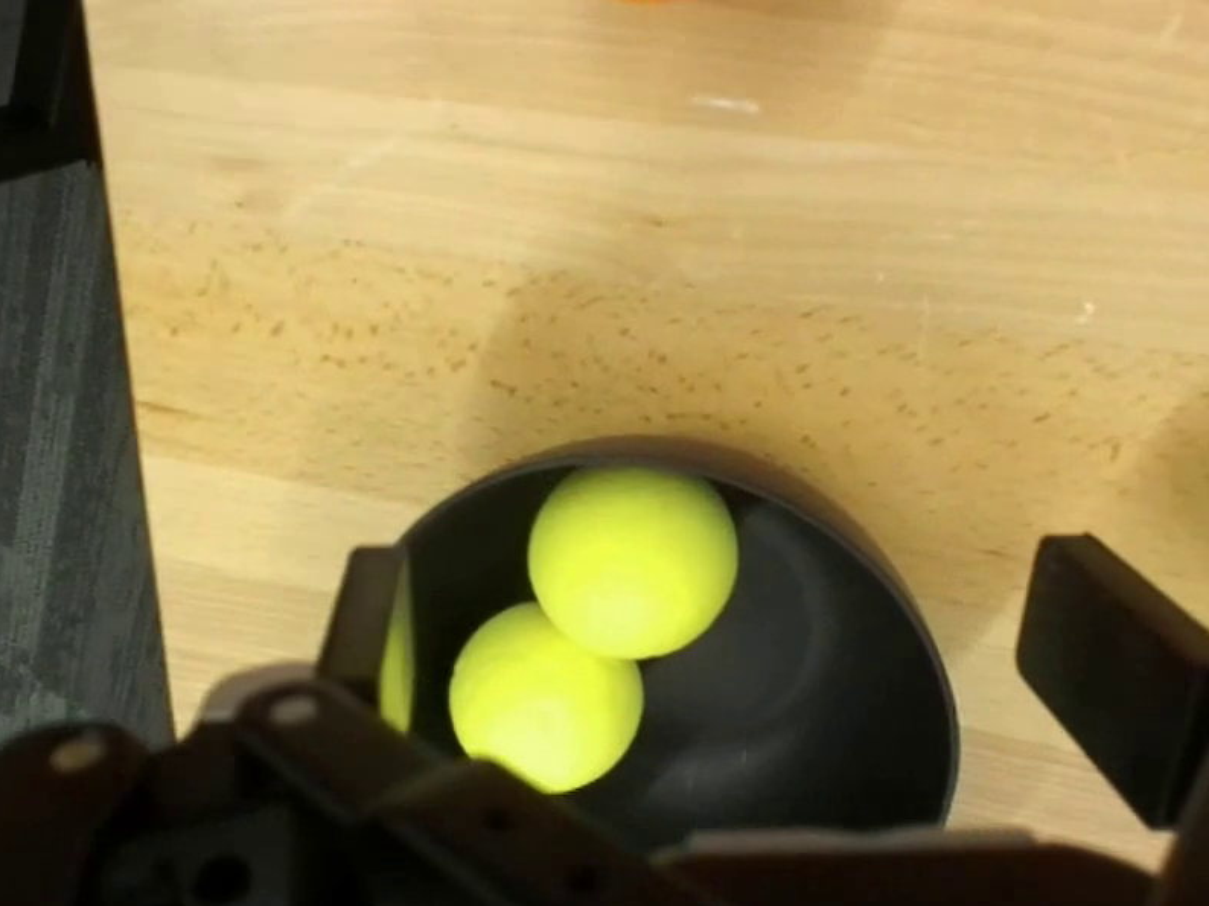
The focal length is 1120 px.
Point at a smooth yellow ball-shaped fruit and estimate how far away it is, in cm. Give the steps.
Position in the image: (547, 698)
Edges: (460, 653), (623, 754)
Size in pixels = √((623 - 460)² + (754 - 653)²) = 192 px
True size ≈ 5.7 cm
Depth = focal length · true size / size in pixels = 1120 · 5.7 / 192 = 33.2 cm
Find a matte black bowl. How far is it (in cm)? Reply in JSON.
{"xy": [798, 728], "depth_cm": 35.5}
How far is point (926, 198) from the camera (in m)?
0.291
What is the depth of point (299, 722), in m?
0.108
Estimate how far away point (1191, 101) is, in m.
0.264
